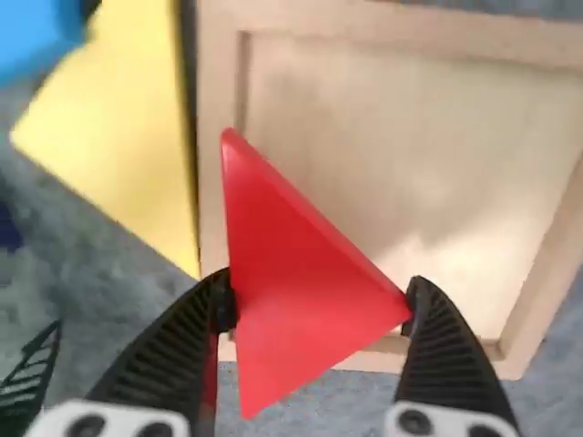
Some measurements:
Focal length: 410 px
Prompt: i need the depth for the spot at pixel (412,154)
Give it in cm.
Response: 13

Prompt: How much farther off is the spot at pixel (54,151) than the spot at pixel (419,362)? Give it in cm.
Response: 4

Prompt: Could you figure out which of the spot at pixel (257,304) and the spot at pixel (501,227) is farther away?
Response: spot at pixel (501,227)

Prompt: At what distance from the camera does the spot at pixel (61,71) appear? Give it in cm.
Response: 12

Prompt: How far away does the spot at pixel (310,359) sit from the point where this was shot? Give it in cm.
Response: 13

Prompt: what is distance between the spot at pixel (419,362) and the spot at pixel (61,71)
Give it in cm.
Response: 13

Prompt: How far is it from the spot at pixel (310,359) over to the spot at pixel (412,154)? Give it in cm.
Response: 7

